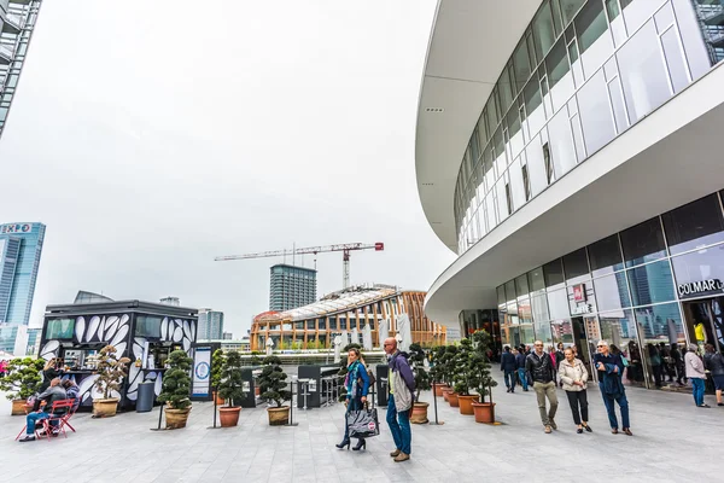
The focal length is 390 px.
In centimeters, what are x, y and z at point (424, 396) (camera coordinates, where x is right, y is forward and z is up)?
(223, 1388, -556)

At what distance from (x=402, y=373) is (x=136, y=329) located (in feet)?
35.0

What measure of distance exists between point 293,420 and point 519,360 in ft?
29.5

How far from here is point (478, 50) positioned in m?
13.4

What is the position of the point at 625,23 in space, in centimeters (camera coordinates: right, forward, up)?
(613, 900, 506)

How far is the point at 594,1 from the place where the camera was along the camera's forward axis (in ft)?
33.6

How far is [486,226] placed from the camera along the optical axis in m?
17.3

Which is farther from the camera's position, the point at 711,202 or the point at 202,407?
the point at 202,407

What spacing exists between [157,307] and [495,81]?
15.3 m

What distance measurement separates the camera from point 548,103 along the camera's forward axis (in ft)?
40.4

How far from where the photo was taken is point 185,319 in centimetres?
1500

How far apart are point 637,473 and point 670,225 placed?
27.4ft

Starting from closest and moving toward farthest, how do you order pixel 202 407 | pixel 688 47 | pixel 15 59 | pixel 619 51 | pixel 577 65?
pixel 688 47 → pixel 619 51 → pixel 577 65 → pixel 202 407 → pixel 15 59

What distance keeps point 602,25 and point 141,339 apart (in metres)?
16.5

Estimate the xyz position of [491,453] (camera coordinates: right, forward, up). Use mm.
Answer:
(2096, 6258, -3421)

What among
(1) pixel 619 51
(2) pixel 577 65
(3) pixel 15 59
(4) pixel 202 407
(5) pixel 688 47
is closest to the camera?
(5) pixel 688 47

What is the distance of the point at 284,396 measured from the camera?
30.7ft

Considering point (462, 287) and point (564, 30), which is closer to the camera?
point (564, 30)

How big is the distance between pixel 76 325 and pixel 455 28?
15.9 m

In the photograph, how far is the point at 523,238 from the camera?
12.7 m

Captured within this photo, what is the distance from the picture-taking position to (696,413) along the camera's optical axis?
8.48 meters

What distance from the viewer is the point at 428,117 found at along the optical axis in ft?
56.5

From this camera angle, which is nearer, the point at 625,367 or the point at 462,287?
the point at 625,367
